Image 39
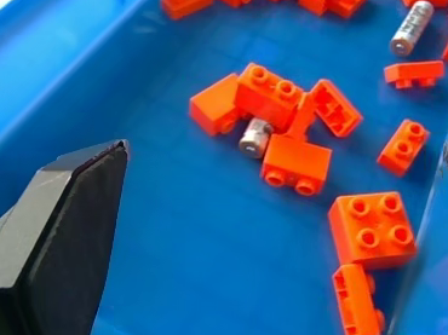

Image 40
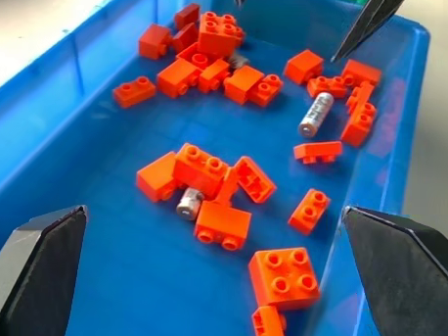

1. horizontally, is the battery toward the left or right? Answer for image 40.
right
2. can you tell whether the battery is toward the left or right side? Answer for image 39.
right
